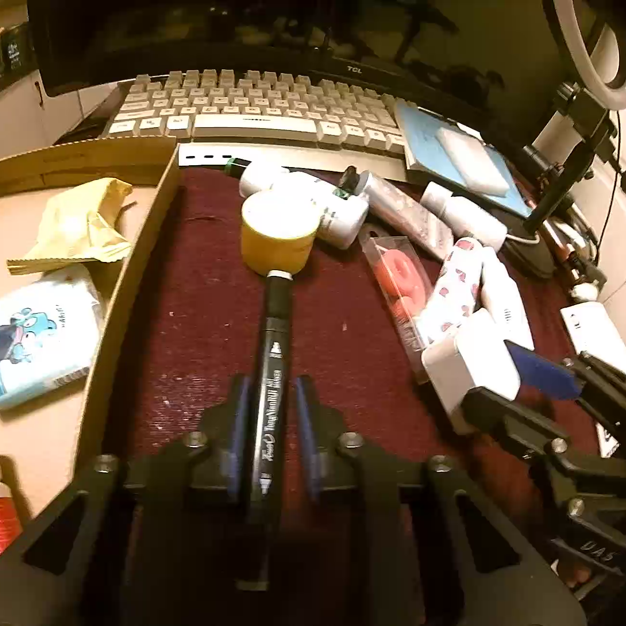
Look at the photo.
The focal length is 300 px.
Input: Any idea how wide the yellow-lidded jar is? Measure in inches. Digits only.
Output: 1.4
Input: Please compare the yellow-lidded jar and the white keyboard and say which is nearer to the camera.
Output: yellow-lidded jar
